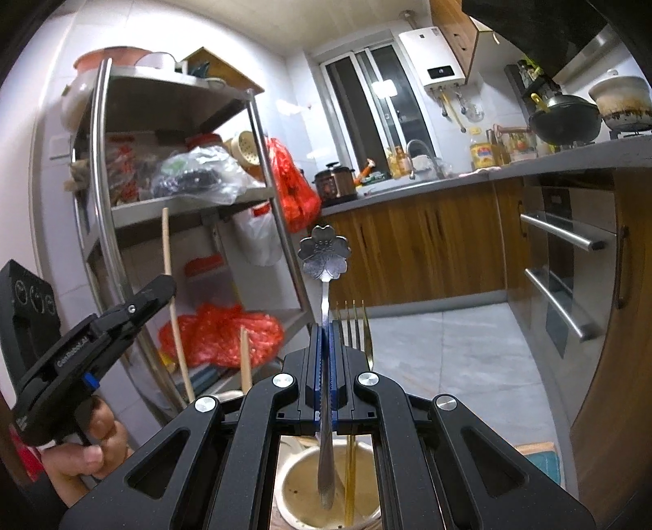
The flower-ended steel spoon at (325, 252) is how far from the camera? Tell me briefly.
Roughly 128mm.

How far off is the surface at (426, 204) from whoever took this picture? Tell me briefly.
Roughly 1304mm from the viewpoint.

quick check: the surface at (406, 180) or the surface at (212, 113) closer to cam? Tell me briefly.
It's the surface at (212, 113).

